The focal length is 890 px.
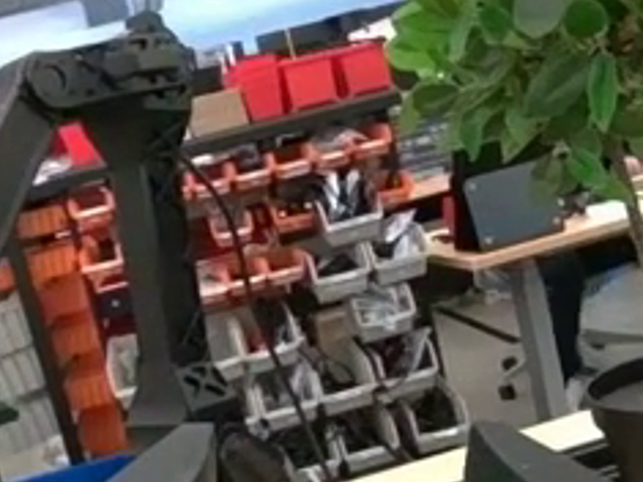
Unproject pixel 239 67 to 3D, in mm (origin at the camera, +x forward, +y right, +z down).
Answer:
(2213, -210, -429)

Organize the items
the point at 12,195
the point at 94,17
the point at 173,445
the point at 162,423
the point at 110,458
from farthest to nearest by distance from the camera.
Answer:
1. the point at 94,17
2. the point at 110,458
3. the point at 162,423
4. the point at 12,195
5. the point at 173,445

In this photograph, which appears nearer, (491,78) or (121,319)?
(491,78)

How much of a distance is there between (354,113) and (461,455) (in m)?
1.531

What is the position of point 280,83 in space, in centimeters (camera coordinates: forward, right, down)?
(222.0, -10.8, -38.8)

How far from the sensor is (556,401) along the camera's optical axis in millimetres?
2590

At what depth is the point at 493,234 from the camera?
7.361 ft

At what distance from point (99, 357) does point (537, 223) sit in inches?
49.88

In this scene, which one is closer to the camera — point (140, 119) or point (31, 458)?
point (140, 119)

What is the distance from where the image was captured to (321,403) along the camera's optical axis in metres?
2.237

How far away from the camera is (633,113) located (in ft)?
1.744

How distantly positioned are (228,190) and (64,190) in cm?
47.2

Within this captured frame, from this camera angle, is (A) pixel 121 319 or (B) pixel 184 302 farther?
(A) pixel 121 319

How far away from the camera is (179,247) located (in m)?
0.608

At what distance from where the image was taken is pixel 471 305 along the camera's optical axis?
4.446m

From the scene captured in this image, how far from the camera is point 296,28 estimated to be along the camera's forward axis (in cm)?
514.5

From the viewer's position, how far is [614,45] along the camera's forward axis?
0.517 meters

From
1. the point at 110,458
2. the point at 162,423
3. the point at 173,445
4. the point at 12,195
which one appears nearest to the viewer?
the point at 173,445

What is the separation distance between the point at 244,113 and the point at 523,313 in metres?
0.996

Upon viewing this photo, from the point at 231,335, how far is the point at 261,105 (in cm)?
58.4

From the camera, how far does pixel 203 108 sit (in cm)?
218.8

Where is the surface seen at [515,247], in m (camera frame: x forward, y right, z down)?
(2.223, 0.474, 0.021)

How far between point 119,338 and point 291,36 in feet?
10.010
